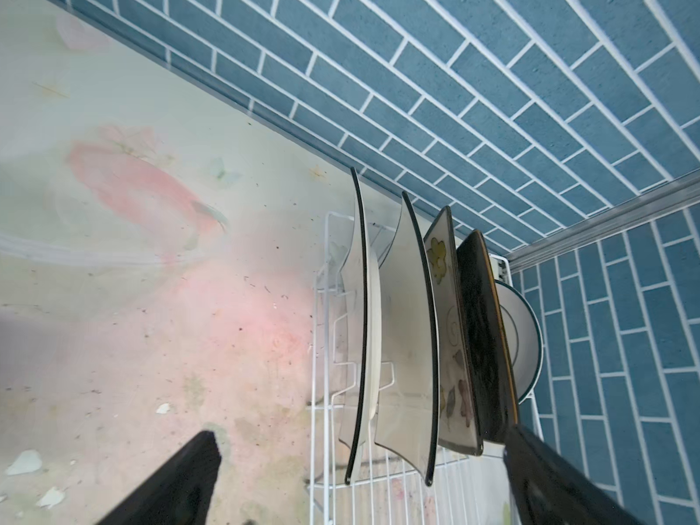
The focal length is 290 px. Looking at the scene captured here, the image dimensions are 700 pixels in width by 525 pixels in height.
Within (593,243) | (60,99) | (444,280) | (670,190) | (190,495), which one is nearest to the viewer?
(190,495)

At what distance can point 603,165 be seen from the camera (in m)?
0.479

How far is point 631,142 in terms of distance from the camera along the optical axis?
17.32 inches

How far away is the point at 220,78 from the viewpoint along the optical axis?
1.587ft

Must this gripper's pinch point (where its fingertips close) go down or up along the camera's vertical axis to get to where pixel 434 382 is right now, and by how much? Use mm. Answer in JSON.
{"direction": "down", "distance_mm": 27}

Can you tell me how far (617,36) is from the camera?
342mm

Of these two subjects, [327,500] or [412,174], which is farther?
[412,174]

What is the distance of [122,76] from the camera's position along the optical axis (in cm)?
41.7

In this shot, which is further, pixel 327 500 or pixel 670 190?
pixel 670 190

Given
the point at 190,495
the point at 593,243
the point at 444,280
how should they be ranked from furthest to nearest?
1. the point at 593,243
2. the point at 444,280
3. the point at 190,495

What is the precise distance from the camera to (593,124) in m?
0.427

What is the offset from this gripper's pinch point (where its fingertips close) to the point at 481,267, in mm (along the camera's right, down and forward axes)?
(141, -49, 224)

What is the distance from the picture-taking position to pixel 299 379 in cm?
38.7

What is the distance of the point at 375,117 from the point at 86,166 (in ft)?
1.275

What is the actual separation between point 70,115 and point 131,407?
0.329m

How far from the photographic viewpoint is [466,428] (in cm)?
24.1

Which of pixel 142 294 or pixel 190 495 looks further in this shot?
pixel 142 294

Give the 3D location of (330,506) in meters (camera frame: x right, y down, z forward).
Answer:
(-0.024, 0.280, 0.351)

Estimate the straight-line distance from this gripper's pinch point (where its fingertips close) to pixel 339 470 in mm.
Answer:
340

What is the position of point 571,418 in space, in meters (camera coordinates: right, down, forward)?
(0.394, 0.259, 0.505)

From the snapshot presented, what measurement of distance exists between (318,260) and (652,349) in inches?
21.20

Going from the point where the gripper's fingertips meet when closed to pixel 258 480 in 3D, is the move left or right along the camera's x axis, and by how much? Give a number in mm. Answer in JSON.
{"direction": "left", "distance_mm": 105}

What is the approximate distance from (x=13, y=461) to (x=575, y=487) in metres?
0.406

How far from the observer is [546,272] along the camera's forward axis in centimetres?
65.0

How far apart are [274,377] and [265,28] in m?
0.430

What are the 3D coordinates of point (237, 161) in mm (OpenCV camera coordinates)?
(-168, -141, 455)

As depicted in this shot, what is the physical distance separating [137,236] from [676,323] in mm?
760
